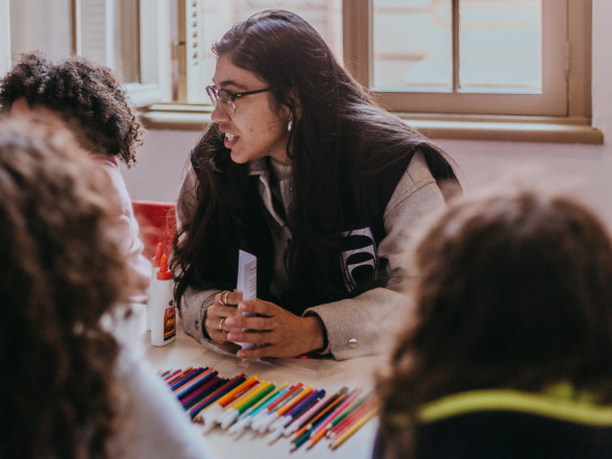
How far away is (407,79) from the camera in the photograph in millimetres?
2980

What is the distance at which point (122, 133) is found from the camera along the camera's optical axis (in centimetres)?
203

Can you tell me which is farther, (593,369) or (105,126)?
(105,126)

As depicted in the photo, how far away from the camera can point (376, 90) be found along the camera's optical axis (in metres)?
2.98

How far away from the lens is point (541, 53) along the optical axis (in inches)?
108

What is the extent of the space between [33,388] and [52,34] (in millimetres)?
2564

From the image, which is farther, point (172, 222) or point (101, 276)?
point (172, 222)

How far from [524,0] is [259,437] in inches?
86.8

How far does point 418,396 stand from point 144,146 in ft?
8.56

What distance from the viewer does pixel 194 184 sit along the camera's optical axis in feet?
5.86

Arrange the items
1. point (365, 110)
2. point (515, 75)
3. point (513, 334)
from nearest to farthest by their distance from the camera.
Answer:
point (513, 334) → point (365, 110) → point (515, 75)

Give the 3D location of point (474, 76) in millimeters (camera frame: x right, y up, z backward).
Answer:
(607, 550, -2886)

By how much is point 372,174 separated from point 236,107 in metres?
0.33

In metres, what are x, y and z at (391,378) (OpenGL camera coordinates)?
(0.07, -0.12, -0.66)

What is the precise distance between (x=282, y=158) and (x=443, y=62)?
136 centimetres

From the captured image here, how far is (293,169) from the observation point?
168 cm

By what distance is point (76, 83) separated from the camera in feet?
6.53

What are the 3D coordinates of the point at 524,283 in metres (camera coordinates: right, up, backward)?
(0.17, -0.04, -0.61)

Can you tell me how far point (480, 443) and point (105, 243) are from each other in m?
0.36

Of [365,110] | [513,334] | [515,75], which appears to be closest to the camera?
[513,334]

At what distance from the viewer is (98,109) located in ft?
6.59

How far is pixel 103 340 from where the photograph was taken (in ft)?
2.20

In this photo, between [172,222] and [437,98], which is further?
[437,98]
